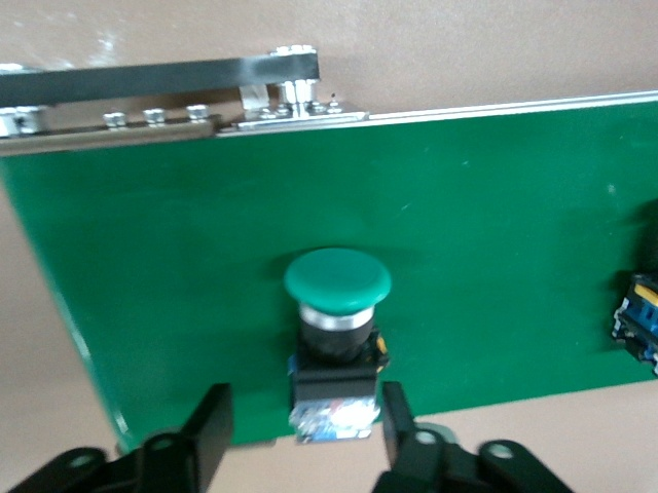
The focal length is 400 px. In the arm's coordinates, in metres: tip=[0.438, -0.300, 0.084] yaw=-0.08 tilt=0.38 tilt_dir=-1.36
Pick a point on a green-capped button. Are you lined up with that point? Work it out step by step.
Green-capped button: at (339, 281)
Where the gripper would land: (307, 401)
Offset right in the image ~ 0.015 m
Offset up in the image ~ 0.052 m
Image right, in the arm's axes = (cos(yaw), sin(yaw)) = (cos(-0.08), sin(-0.08)) = (0.997, -0.080)
Image up, in the arm's axes = (-sin(yaw), cos(yaw)) = (0.080, 0.997)
Move = offset right * image right + offset up * image up = 0.015 * (0.997, -0.080) + 0.052 * (0.080, 0.997) = (0.019, 0.051) m
Goal = tip + move = (0.438, -0.300) + (0.019, 0.051) = (0.457, -0.249) m
Distance to move = sqrt(0.019**2 + 0.051**2) = 0.054 m
Lined up (within 0.02 m)? 0.054 >= 0.02, so no
